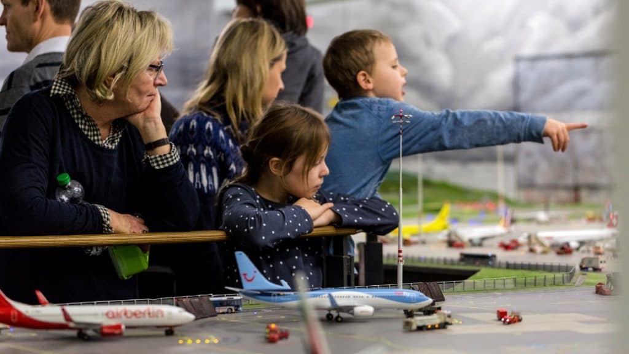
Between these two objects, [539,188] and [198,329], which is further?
[539,188]

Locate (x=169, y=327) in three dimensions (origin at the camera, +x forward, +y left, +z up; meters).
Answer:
(3.34, 0.26, -0.27)

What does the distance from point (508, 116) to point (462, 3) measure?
19.6 meters

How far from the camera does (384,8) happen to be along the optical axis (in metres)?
25.6

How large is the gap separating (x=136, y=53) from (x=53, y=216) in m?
0.47

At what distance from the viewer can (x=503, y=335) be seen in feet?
11.0

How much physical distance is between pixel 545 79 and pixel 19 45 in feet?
62.2

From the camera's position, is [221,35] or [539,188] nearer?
[221,35]

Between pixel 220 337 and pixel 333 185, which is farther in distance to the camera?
pixel 333 185

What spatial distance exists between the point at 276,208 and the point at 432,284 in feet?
4.04

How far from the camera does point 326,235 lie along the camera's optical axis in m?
5.37

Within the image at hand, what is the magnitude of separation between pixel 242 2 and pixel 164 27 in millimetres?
3711

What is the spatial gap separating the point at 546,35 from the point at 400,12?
2040 mm

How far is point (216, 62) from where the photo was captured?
6.87m

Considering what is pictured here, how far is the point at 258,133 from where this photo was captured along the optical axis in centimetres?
552

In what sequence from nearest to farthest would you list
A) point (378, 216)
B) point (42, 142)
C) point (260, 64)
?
point (42, 142) → point (378, 216) → point (260, 64)

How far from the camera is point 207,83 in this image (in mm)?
6969

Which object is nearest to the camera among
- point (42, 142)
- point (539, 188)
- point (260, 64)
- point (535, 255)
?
point (42, 142)

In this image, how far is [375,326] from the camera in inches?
138

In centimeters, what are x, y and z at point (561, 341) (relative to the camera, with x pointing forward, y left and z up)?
(319, -43, -28)

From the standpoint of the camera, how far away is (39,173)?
4.59 m

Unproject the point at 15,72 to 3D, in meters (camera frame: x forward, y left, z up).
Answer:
(5.91, 0.95, 0.33)

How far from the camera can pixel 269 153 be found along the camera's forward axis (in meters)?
5.42
